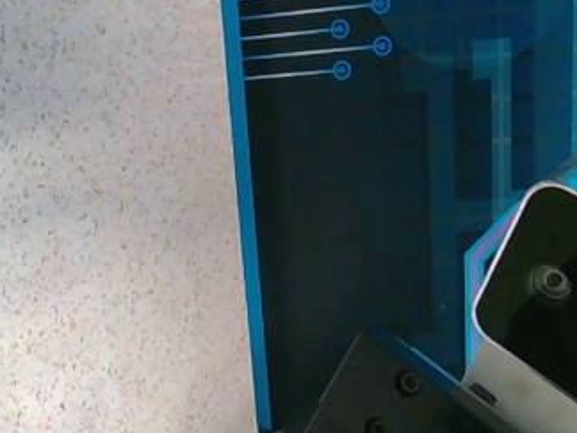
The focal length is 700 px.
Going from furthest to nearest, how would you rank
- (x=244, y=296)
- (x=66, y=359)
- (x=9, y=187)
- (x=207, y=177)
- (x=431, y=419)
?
(x=244, y=296) → (x=207, y=177) → (x=66, y=359) → (x=9, y=187) → (x=431, y=419)

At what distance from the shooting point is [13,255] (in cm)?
34.6

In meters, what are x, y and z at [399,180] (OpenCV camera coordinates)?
(0.106, -0.033, 0.665)

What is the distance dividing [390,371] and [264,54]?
560 millimetres

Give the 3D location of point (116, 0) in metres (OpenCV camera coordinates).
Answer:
(-0.107, -0.134, 0.456)

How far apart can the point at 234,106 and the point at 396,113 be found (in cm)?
15.2

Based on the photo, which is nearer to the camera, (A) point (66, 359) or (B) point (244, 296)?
(A) point (66, 359)

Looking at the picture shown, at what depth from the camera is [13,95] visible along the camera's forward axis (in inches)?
13.98

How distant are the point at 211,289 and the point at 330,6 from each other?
0.946 ft

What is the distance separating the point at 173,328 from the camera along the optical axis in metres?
0.506

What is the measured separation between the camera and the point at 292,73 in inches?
26.82

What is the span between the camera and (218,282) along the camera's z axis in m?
0.591

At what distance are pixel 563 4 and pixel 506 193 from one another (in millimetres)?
167

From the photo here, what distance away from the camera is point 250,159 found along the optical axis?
2.289 ft

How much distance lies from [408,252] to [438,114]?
0.432ft

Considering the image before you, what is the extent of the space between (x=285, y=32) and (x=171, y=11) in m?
0.171

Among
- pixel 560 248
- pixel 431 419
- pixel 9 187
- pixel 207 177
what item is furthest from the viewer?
pixel 207 177

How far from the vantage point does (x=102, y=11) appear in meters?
0.440

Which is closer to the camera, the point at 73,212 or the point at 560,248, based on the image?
the point at 560,248

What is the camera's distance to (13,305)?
0.343 metres

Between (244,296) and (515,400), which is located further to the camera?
(244,296)

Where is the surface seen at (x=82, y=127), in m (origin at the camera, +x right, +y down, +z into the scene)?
(-0.118, -0.050, 0.411)

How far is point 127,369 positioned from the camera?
17.34 inches
